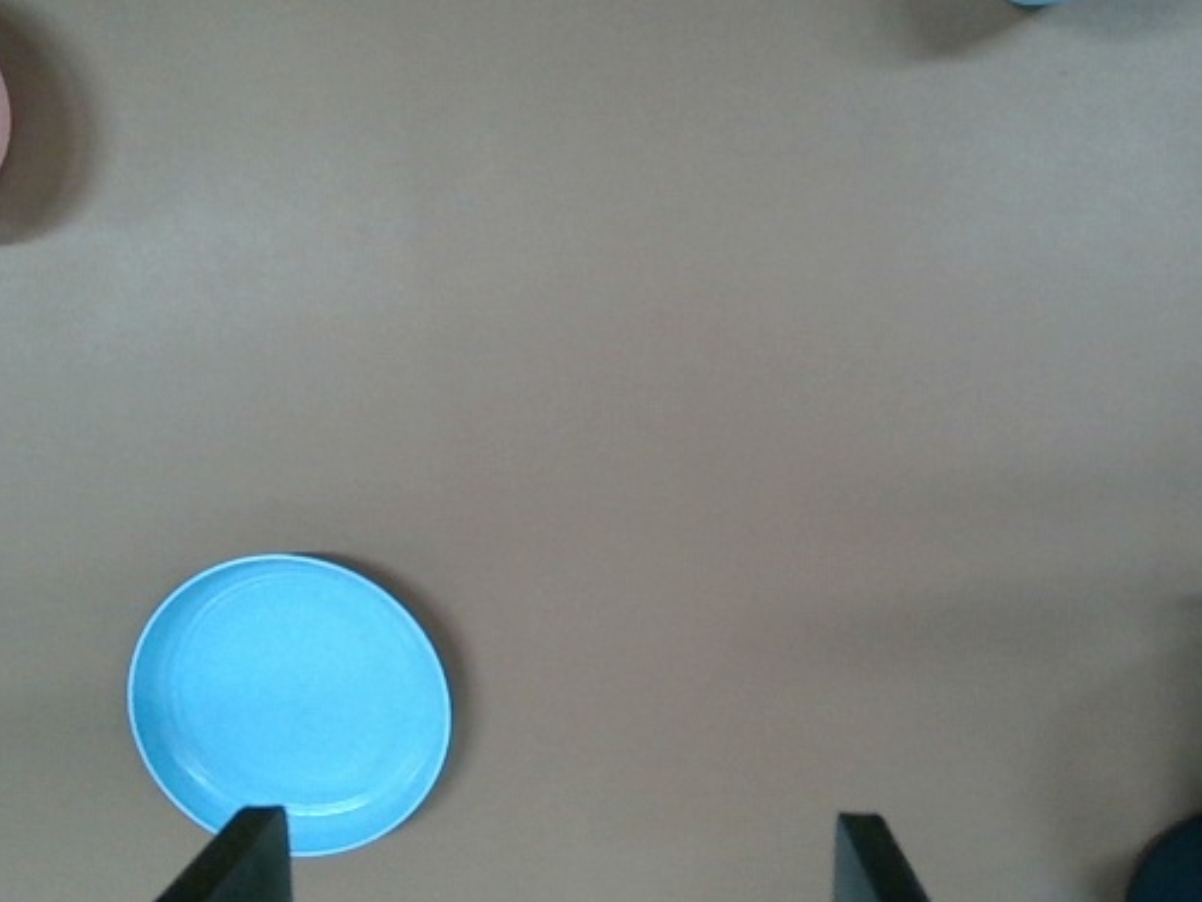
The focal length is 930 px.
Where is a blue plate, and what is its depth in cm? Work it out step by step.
Location: (286, 684)
Edge pixels: (133, 658), (447, 745)
Apparent size = √((447 - 133)² + (745 - 658)²) = 326 px
Actual size ≈ 20.1 cm
Depth = focal length · actual size / apparent size = 930 · 20.1 / 326 = 57.3 cm
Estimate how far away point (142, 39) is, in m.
0.515
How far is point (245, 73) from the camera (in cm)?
51.8
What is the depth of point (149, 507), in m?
0.567
